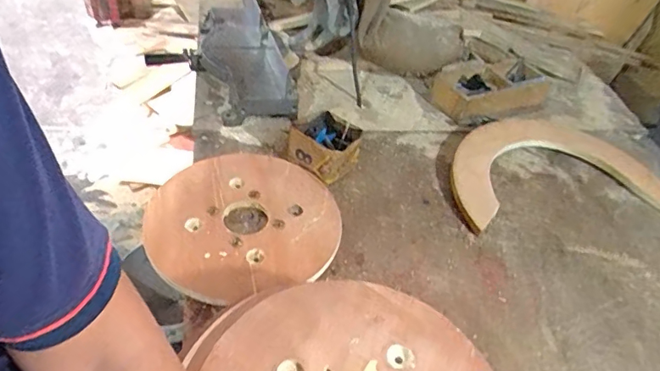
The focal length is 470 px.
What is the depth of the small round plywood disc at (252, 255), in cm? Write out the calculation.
Edges: (142, 229), (341, 229)
True size ≈ 33.7 cm
Size in the image = 341 - 142 = 199 px
Depth = focal length * true size / size in the image = 470 * 33.7 / 199 = 79.6 cm
